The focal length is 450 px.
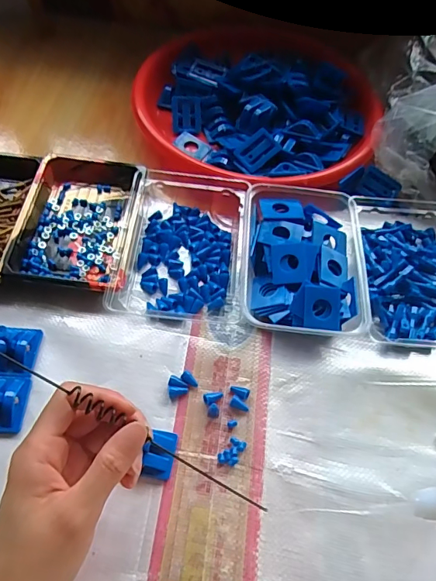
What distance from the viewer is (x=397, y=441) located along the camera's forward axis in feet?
1.208

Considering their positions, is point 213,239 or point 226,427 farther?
point 213,239

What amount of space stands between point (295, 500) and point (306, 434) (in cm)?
5.1

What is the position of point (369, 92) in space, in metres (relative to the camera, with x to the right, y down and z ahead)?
(0.192, -0.251, 0.569)

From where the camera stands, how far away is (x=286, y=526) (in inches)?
12.86

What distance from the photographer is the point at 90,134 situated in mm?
550

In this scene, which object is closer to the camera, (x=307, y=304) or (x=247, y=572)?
(x=247, y=572)

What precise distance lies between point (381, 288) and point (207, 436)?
0.706 feet

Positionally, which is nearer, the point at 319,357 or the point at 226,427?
the point at 226,427

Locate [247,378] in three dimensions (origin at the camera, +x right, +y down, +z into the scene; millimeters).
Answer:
(26, 76, 387)

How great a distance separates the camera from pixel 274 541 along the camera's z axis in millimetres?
321

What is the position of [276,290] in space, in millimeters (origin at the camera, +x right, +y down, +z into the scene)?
(55, 0, 419)

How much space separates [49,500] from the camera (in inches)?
9.76

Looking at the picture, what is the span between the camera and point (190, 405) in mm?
370

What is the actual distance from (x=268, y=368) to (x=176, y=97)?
0.361 meters

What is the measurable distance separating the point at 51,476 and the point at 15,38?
0.651 metres

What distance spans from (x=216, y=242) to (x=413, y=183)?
0.797 feet

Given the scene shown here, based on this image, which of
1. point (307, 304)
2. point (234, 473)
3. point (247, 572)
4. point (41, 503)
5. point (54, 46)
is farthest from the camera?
point (54, 46)

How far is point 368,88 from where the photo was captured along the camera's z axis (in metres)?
0.571

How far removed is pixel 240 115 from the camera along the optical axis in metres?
0.544

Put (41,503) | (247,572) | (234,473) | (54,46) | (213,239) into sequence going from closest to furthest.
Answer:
(41,503), (247,572), (234,473), (213,239), (54,46)

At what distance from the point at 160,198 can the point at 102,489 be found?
1.058ft

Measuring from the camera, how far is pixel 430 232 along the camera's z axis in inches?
19.05
